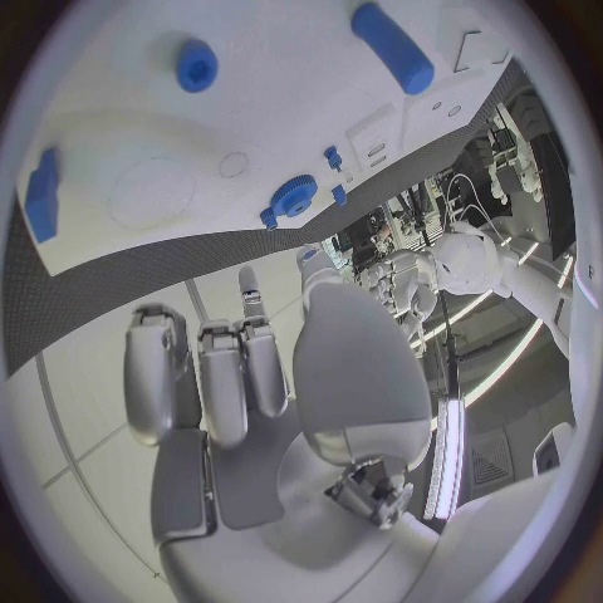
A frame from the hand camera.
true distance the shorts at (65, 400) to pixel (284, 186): not visible
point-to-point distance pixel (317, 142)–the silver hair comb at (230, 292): not visible
